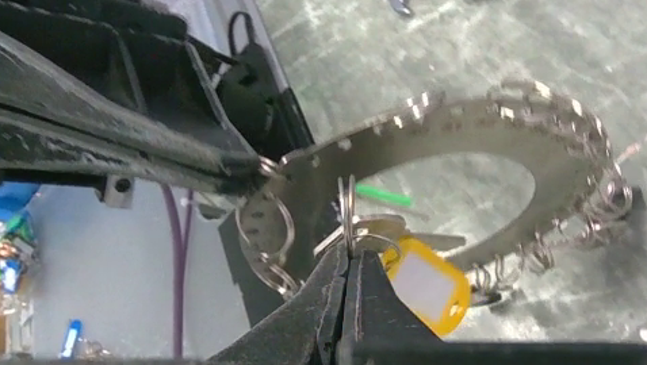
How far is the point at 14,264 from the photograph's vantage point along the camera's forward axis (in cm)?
81.7

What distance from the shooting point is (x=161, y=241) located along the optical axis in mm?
620

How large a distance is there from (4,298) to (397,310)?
871 millimetres

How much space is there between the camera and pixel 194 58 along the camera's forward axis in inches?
8.11

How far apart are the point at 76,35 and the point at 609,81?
0.904ft

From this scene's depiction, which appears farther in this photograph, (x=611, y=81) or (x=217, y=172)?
(x=611, y=81)

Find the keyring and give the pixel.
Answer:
(498, 138)

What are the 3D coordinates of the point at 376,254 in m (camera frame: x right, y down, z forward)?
(0.013, 0.017, 0.140)

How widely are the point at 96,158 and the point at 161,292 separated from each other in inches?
17.90

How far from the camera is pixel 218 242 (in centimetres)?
54.5

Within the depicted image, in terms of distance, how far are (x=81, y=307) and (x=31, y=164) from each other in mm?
592

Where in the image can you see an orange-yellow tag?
(429, 288)

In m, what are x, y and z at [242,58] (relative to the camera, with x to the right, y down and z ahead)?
(-0.078, -0.122, 0.590)

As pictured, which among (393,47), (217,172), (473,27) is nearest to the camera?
(217,172)

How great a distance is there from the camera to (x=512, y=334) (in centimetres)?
32.4

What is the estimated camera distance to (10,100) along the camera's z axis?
0.552 ft

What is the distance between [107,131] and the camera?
16.0 centimetres

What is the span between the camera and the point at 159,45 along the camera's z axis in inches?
8.24

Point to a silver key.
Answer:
[378, 227]

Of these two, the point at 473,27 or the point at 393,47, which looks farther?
the point at 393,47
